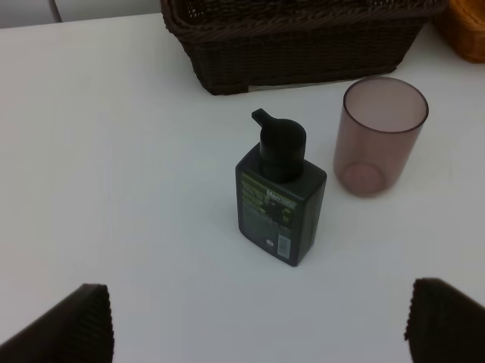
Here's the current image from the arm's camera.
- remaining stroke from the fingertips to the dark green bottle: 19.6 centimetres
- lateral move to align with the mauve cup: 10.2 centimetres to the right
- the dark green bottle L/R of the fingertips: Right
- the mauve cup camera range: 36.2 centimetres
